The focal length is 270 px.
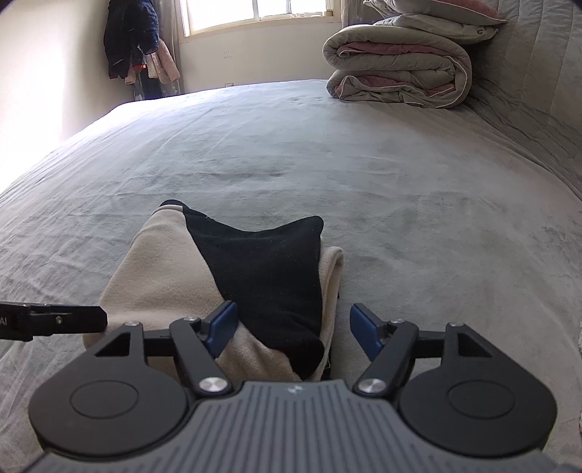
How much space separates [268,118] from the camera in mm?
663

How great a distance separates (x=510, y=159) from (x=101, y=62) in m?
2.84

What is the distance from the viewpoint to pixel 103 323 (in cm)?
13.9

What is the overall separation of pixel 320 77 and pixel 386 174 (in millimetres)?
2092

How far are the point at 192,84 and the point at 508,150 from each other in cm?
258.3

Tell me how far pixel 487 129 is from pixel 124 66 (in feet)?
8.45

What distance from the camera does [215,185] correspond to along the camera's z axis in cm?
39.7

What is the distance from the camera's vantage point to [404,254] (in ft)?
0.83

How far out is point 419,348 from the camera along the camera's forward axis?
0.08 metres

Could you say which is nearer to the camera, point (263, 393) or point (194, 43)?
point (263, 393)

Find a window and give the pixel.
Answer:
(255,15)

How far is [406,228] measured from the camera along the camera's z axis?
0.28 meters

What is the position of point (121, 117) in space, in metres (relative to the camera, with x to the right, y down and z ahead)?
(-0.873, -0.631, 1.071)

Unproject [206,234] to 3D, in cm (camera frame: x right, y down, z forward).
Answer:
(-7.6, -0.6, 23.0)

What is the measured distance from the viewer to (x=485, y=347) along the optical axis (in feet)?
0.21

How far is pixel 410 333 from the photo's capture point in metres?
0.08

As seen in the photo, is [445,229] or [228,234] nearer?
[228,234]

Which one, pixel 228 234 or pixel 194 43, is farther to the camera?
pixel 194 43
